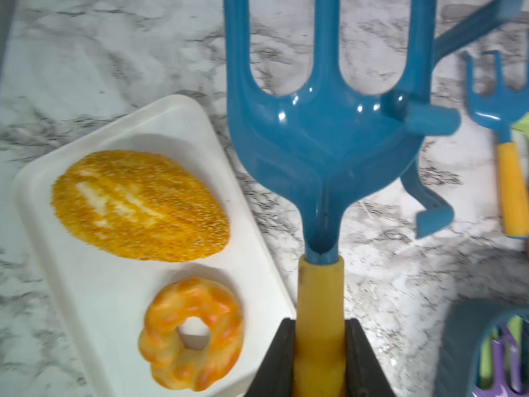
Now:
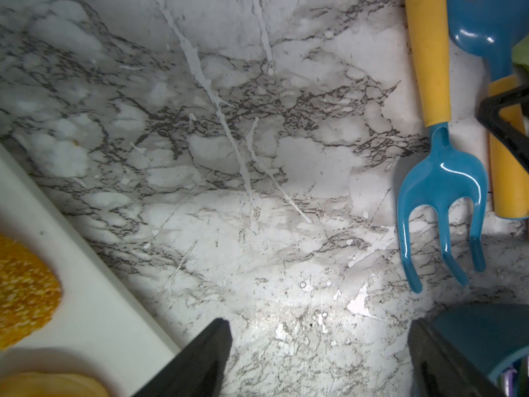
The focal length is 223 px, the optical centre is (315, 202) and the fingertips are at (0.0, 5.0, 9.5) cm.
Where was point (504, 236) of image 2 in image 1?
[516, 253]
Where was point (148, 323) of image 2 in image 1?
[271, 265]
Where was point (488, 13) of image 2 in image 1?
[494, 104]
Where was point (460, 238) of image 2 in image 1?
[479, 248]
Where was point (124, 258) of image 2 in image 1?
[262, 223]
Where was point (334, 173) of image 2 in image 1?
[390, 191]
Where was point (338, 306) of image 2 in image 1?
[385, 281]
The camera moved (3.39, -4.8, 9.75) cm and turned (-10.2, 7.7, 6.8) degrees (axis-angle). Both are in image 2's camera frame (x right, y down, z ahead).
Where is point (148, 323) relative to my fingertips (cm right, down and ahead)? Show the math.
Same point in image 1: (271, 265)
Lens distortion: small
With the camera's turn undone = (271, 265) rotated by (10.2, -7.7, -6.8) degrees = (247, 232)
Parallax in x = 247 - 148 = 99 px
Pixels from centre = 247 - 315 = -68 px
Depth = (focal length * move right - pixels from centre * move ahead) / parallax = (223 * 3.39 - (-68) * 9.75) / 99 = (755.97 - (-663)) / 99 = 1418.97 / 99 = 14.3 cm
Right of the camera ~ -10.8 cm
Down from the camera ~ 7.3 cm
Offset = (right, down, depth) - fingertips = (-10.8, 7.3, 14.3) - (0.0, 5.0, 9.5) = (-10.8, 2.3, 4.8) cm
Between the fingers? no
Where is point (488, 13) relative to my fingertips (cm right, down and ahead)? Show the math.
Same point in image 1: (494, 104)
Lens distortion: small
With the camera's turn undone = (494, 104) rotated by (10.2, -7.7, -6.8) degrees = (450, 44)
Parallax in x = 450 - 488 = -38 px
Pixels from centre = 450 - 315 = 135 px
Depth = (focal length * move right - pixels from centre * move ahead) / parallax = (223 * 3.39 - 135 * 9.75) / (-38) = (755.97 - 1316.25) / (-38) = -560.28 / (-38) = 14.7 cm
Right of the camera ~ 11.4 cm
Down from the camera ~ -11.7 cm
Offset = (right, down, depth) - fingertips = (11.4, -11.7, 14.7) - (0.0, 5.0, 9.5) = (11.4, -16.7, 5.2) cm
Between the fingers? no
